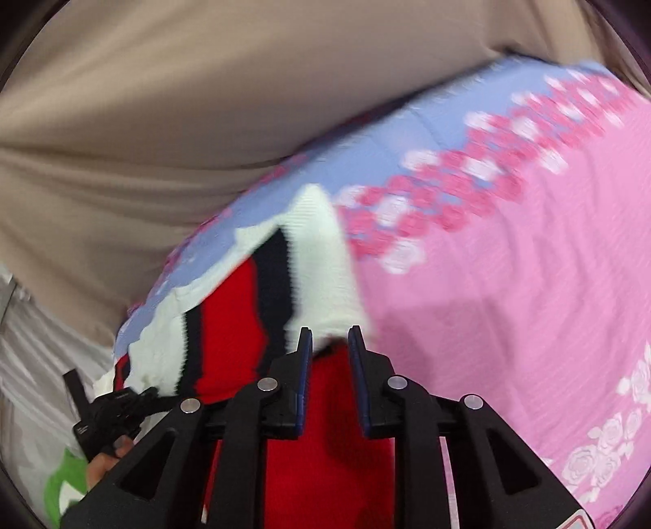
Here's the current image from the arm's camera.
Operator: I want to know how far point (x=319, y=182) is from the camera. Report lengths in inches.
Robot: 12.7 inches
Operator: Would you say point (x=412, y=114) lies more than 30 inches from where the camera is? Return a boolean.
Robot: false
Operator: Which is closer to the camera if you compare point (x=470, y=93) and point (x=479, y=145)?
Robot: point (x=479, y=145)
Operator: Which has more distance from the camera: point (x=252, y=147) or point (x=531, y=193)?
Robot: point (x=252, y=147)
Operator: I want to know how far point (x=505, y=251) is from the camera. Report lengths in inches.
Robot: 5.9 inches
